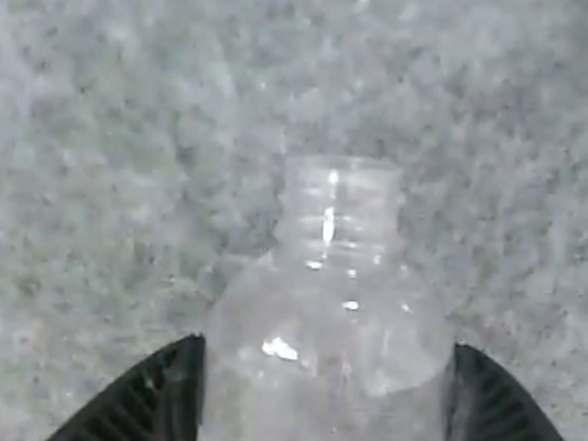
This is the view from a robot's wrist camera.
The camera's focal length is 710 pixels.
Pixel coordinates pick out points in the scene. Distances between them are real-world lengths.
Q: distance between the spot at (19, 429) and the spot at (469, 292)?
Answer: 91 mm or so.
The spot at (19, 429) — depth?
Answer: Its depth is about 136 mm.
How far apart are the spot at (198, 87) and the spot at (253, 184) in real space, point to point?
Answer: About 19 mm apart.
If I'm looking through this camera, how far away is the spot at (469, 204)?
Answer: 131 mm from the camera.
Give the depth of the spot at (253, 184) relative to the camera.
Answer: Close to 126 mm.
